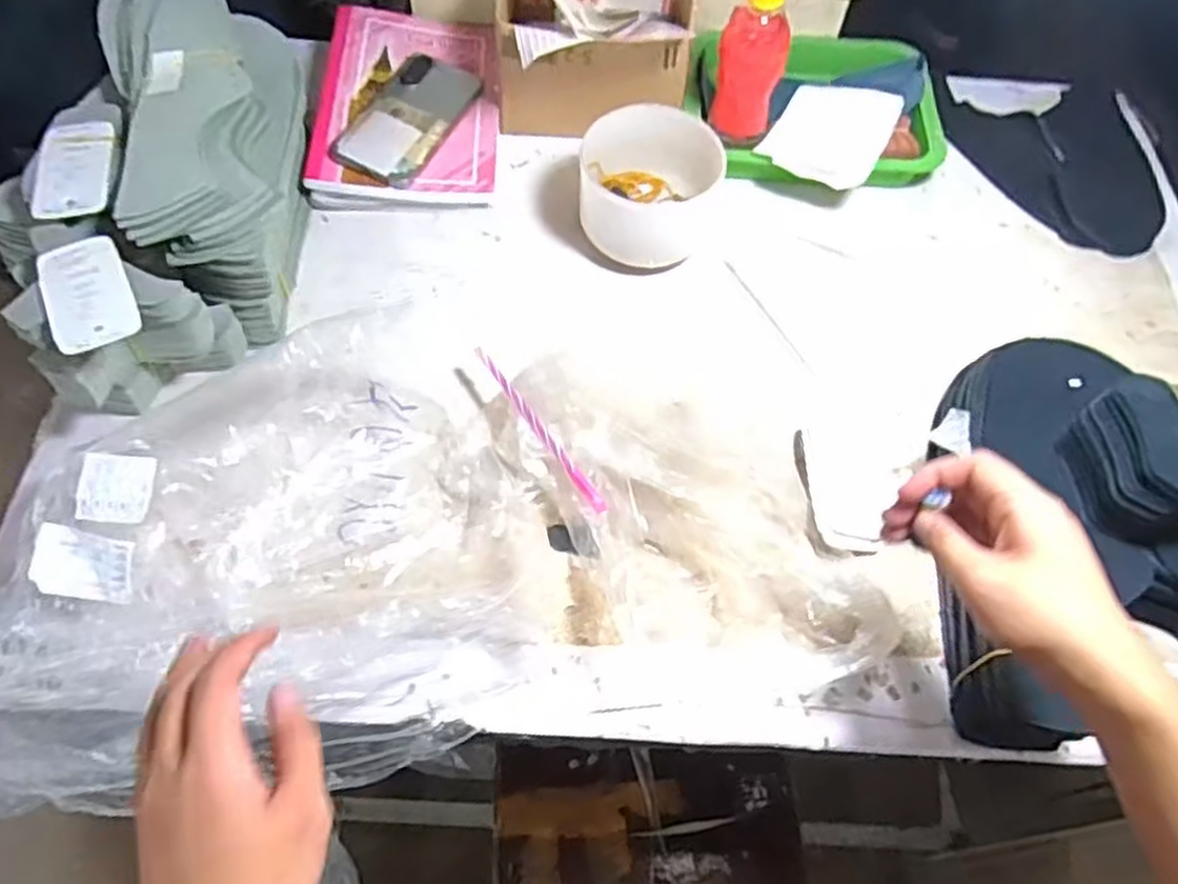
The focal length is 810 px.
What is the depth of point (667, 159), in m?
0.70
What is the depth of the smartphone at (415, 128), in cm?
78.7
